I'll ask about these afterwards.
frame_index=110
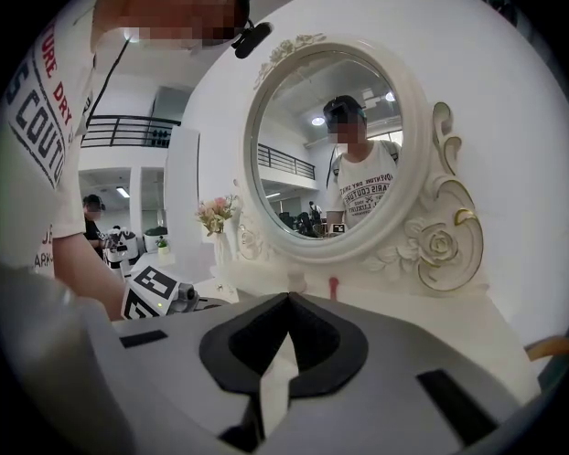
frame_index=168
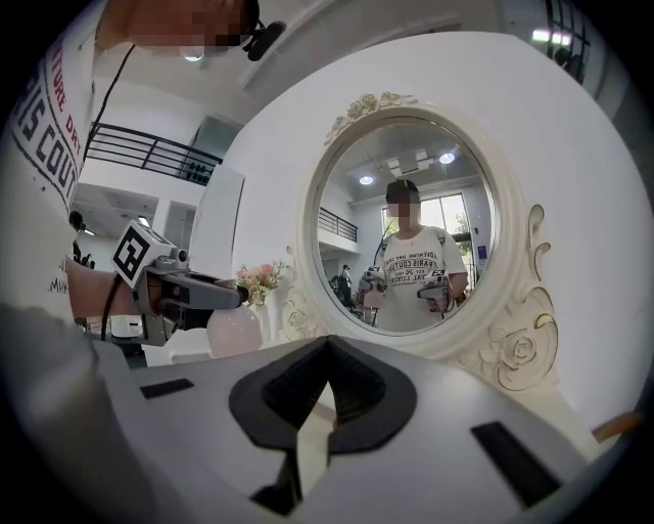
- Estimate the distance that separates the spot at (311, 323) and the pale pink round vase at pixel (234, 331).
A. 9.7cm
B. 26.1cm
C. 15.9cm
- B. 26.1cm
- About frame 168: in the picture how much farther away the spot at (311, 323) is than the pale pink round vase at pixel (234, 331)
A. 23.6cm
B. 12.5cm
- A. 23.6cm
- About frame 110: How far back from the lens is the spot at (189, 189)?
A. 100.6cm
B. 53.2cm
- A. 100.6cm
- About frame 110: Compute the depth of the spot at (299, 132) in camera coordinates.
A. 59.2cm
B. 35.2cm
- B. 35.2cm
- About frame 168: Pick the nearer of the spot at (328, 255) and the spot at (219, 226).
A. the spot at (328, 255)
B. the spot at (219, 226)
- A. the spot at (328, 255)
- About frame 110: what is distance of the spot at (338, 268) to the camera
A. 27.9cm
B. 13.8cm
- A. 27.9cm
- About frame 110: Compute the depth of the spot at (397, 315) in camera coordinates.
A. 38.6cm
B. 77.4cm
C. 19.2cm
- C. 19.2cm
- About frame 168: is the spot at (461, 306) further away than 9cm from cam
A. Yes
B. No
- A. Yes
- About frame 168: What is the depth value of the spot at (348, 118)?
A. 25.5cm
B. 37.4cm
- B. 37.4cm
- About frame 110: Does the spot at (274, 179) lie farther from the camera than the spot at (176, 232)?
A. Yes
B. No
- B. No
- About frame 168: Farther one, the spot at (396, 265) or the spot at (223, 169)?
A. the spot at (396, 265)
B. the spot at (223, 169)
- B. the spot at (223, 169)
